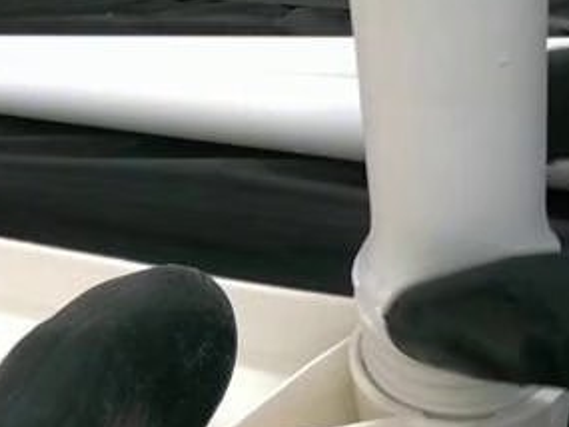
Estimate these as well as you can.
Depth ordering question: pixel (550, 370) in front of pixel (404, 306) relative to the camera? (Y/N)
Y.
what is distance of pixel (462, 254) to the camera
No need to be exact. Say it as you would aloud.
Fourteen centimetres.
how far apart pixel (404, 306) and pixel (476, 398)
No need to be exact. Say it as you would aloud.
Three centimetres.
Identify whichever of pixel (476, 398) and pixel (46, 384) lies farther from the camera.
Pixel (476, 398).
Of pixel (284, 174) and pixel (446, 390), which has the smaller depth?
Pixel (446, 390).
